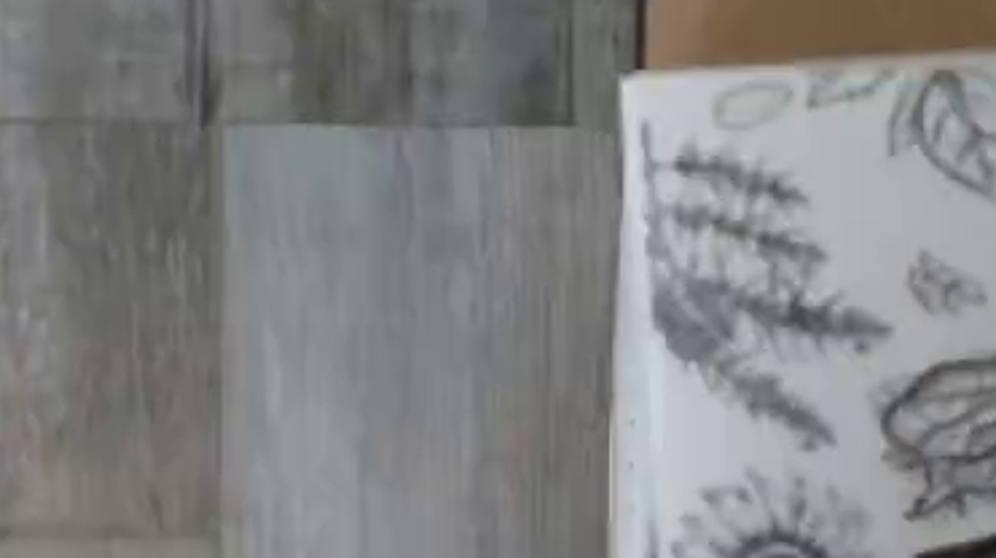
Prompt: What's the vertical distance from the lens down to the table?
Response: approx. 30.4 cm

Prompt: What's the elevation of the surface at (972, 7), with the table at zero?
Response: approx. 0.0 cm

